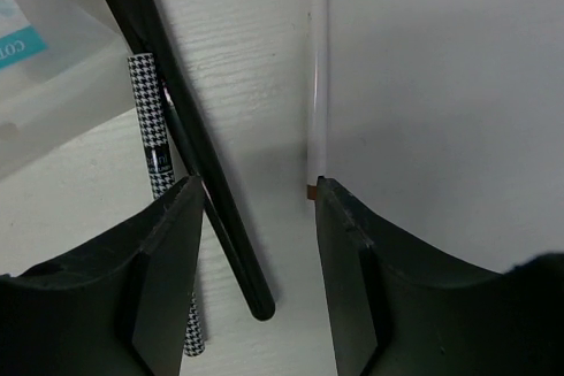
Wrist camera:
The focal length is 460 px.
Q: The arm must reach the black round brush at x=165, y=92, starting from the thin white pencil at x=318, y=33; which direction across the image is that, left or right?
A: Left
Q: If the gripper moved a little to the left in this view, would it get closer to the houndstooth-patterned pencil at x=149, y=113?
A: Yes
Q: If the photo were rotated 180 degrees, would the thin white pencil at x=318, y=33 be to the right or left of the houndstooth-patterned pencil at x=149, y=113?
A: Left
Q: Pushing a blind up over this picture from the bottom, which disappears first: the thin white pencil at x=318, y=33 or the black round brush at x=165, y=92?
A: The black round brush
